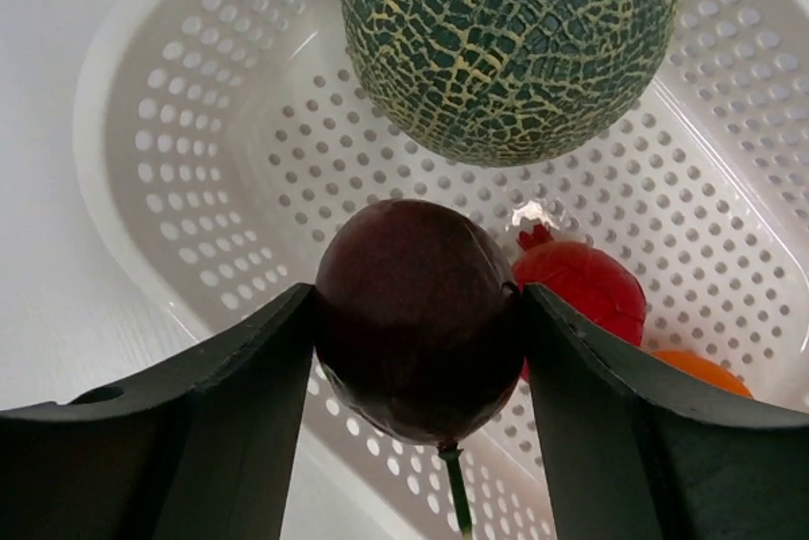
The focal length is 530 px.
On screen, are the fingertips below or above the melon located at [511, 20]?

Below

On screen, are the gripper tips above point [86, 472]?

Yes

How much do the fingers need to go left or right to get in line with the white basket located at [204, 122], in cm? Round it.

10 centimetres to the left

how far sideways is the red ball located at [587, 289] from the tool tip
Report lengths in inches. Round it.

3 inches to the right

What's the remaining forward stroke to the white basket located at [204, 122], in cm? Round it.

10 centimetres

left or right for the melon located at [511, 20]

Right

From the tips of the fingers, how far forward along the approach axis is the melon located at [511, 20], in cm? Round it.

5 centimetres

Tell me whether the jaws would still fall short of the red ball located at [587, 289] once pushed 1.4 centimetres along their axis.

Yes

